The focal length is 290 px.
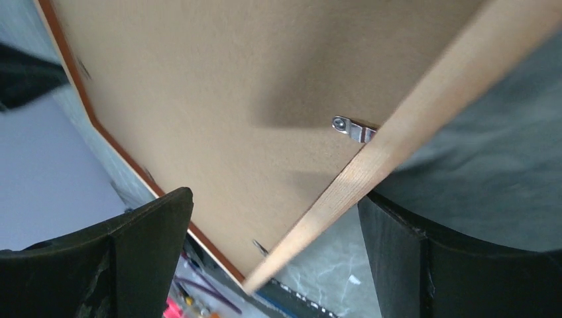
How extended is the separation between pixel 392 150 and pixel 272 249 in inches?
6.73

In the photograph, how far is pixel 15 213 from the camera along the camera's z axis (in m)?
0.589

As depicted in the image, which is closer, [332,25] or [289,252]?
[332,25]

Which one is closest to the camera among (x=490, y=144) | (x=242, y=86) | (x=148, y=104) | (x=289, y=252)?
(x=490, y=144)

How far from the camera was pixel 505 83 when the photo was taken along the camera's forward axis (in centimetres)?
8.6

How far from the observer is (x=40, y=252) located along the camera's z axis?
0.065m

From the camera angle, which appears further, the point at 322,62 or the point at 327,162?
the point at 327,162

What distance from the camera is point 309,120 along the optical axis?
14.0 cm

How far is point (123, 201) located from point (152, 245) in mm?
745

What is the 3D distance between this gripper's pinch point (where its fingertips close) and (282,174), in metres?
0.032

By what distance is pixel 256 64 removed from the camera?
14.4 cm

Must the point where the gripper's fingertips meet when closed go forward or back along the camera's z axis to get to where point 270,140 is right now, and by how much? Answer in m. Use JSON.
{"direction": "forward", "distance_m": 0.020}

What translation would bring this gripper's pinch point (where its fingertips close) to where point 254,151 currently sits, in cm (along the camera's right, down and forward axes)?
(-1.5, -2.3, 3.7)

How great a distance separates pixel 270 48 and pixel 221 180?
14.2 centimetres

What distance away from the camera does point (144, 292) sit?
9.8 cm

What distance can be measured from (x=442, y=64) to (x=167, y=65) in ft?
0.588

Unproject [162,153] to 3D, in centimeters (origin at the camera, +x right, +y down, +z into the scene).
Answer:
(-13.2, -0.5, 30.5)

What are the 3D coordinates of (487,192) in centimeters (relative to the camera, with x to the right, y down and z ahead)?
(7.7, 1.3, 10.8)

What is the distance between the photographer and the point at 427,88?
0.293 feet

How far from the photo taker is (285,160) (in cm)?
17.0

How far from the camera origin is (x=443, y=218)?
5.04 inches

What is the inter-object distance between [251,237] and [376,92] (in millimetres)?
198

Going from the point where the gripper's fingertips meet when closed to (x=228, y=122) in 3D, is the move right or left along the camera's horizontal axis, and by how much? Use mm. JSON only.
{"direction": "left", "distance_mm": 32}

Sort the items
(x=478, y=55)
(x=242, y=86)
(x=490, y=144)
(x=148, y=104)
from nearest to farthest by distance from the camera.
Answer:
(x=478, y=55), (x=490, y=144), (x=242, y=86), (x=148, y=104)

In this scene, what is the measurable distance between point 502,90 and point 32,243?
2.752ft

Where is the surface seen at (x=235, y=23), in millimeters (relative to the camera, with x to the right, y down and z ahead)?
(-24, -65, 138)
